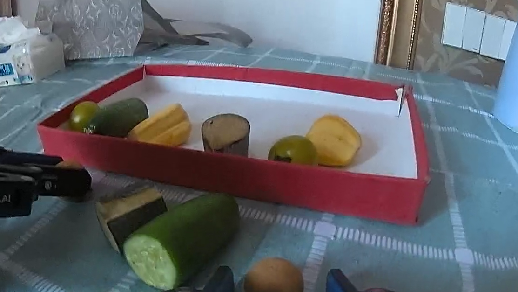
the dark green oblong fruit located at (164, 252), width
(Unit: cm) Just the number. 3
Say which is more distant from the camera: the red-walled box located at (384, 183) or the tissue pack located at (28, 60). tissue pack
